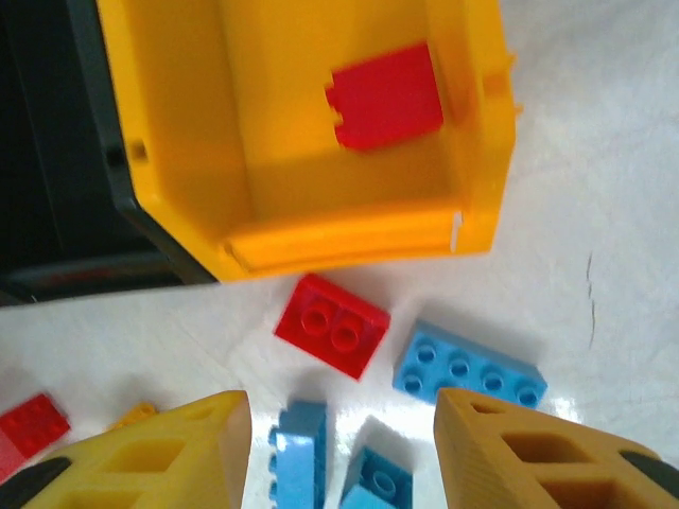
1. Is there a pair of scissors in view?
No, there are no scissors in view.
2. How far does the camera sit from the blue brick at pixel column 469, row 368? Round it.
~19 centimeters
3. How far away from the viewer does the red brick at pixel column 331, row 325 sit? Round it.
~20 centimeters
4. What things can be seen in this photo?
Toy bricks, a yellow bin, a black object, gripper fingers and a pale surface
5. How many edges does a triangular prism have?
A triangular prism has nine edges.
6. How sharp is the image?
The image is a little soft and blurry, with fine details not crisp.
